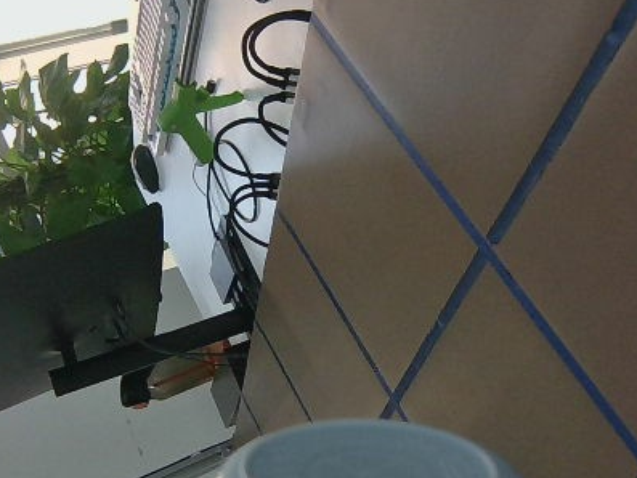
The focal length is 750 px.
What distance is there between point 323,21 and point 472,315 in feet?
0.809

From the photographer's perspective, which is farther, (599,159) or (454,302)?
(454,302)

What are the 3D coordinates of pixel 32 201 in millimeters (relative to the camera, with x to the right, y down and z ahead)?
(-1120, -148, 2900)

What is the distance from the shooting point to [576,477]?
0.469m

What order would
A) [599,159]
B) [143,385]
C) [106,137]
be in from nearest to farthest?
1. [599,159]
2. [143,385]
3. [106,137]

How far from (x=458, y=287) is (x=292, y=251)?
284 mm

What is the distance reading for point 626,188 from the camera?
365mm

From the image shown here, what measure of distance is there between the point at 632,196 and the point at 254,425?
88.4 cm

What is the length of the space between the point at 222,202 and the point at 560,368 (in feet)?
2.624

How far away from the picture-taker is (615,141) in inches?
14.26

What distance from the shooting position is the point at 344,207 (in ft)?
2.094

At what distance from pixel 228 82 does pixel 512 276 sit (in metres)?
0.636

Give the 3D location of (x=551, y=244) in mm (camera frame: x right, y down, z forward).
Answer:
(131, 3, 424)

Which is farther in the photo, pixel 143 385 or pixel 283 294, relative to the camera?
pixel 143 385

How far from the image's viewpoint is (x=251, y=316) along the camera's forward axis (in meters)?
1.186

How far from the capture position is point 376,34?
51.5 cm

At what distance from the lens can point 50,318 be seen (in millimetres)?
1030

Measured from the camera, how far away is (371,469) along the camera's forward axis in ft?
0.480

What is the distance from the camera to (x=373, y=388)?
0.706 m

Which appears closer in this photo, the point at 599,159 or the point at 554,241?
the point at 599,159

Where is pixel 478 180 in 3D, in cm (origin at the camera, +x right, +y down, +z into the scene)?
(9.8, -3.6, 46.4)

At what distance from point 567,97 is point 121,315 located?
874 millimetres

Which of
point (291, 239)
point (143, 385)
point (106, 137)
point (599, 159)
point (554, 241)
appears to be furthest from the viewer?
point (106, 137)
